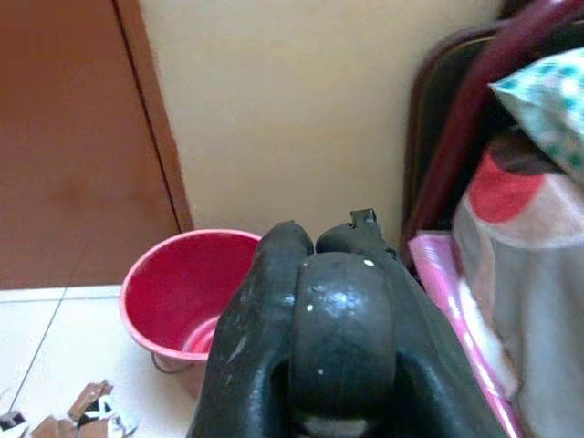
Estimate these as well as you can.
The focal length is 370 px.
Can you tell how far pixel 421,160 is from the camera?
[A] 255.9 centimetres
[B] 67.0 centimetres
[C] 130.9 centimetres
[B]
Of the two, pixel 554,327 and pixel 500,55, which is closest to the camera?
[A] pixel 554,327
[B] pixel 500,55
[A]
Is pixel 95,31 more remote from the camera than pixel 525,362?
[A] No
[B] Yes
[B]
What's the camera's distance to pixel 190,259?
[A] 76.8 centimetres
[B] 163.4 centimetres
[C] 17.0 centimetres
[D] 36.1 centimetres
[A]
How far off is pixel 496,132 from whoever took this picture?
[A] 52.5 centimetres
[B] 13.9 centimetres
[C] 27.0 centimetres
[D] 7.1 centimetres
[A]
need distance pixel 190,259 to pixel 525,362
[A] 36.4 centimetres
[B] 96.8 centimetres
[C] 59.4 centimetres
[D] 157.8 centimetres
[C]
